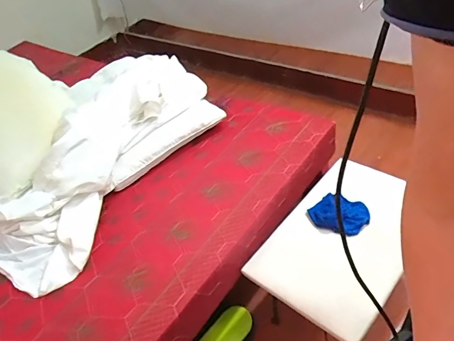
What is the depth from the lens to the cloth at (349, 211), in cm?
99.0
